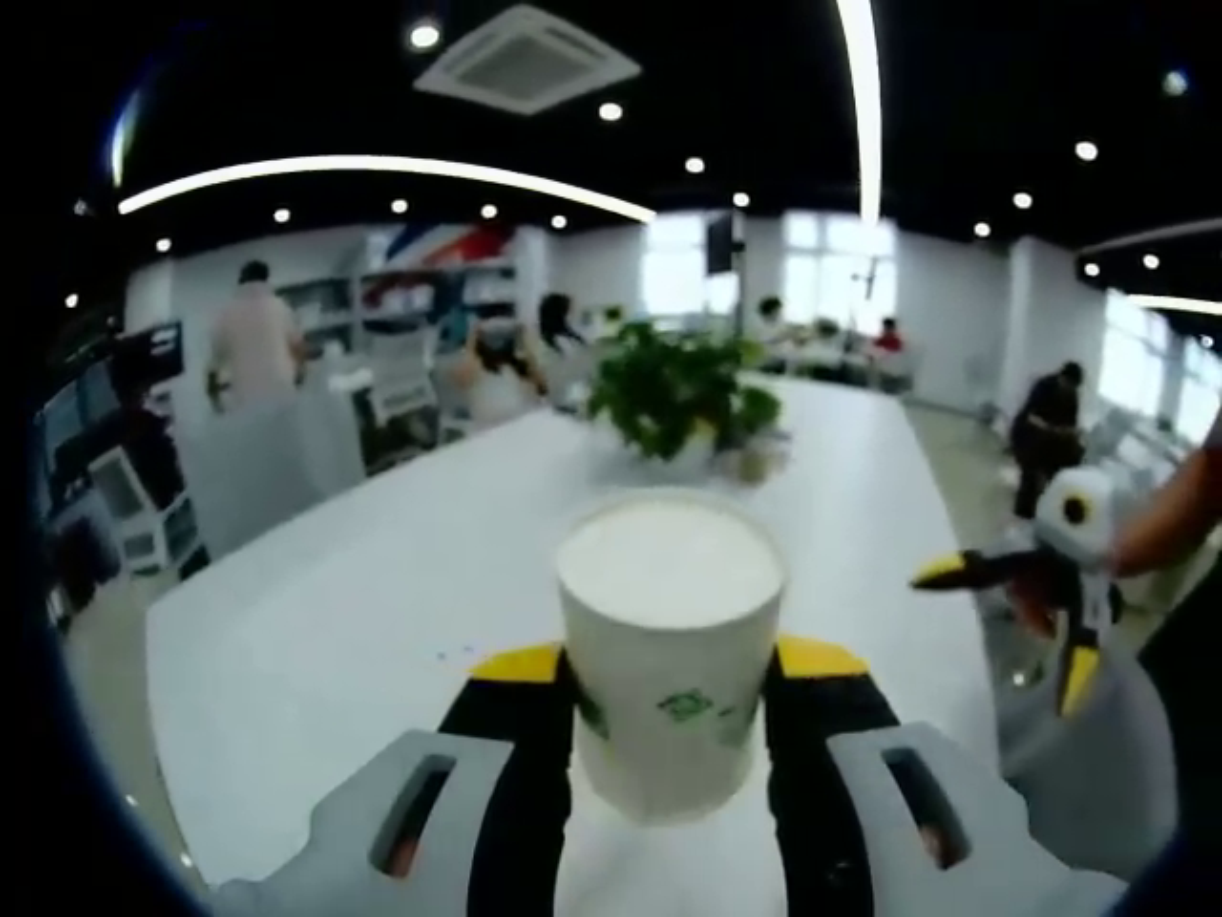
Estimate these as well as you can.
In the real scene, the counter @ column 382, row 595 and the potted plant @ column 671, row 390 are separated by 55.4 cm, point to point.
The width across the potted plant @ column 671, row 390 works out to 24.3 cm.
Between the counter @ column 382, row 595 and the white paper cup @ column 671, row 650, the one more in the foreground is the white paper cup.
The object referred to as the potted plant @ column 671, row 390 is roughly 37.6 cm long.
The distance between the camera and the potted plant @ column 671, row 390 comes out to 66.9 cm.
